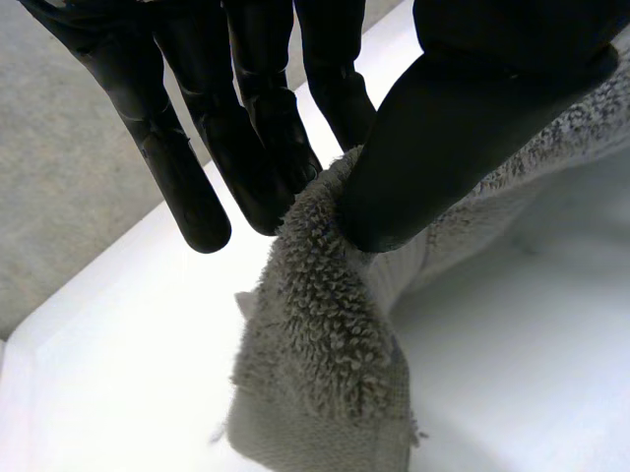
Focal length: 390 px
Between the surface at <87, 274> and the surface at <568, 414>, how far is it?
755 mm.
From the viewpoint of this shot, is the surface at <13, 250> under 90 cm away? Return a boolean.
True
